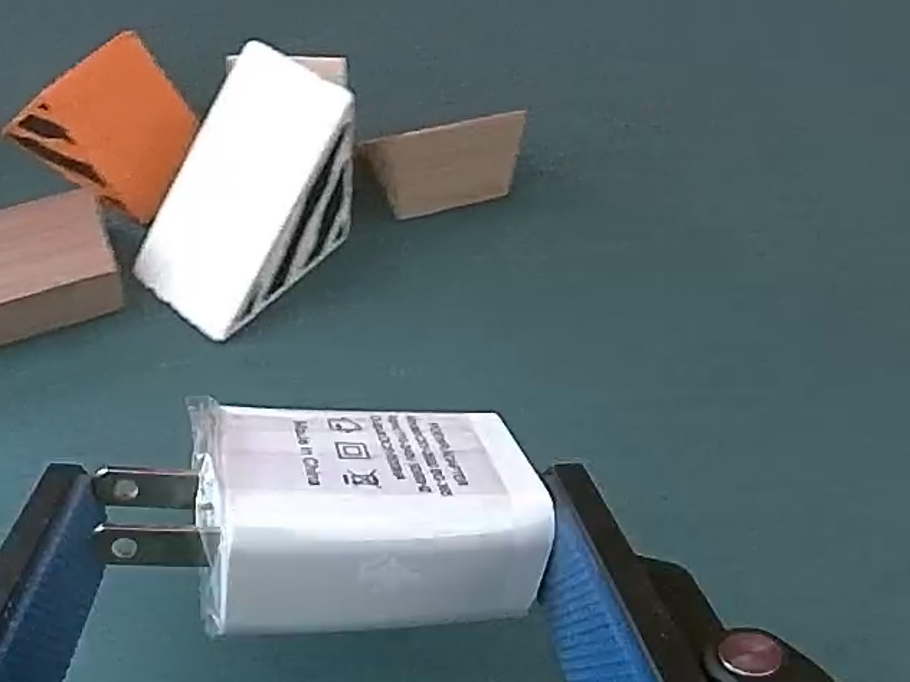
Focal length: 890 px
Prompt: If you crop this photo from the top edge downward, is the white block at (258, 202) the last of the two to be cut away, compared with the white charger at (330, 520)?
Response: No

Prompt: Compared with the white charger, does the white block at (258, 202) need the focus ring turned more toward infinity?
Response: Yes

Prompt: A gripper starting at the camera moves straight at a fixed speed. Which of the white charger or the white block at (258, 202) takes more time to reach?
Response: The white block

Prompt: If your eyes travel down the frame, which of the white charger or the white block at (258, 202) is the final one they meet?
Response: The white charger

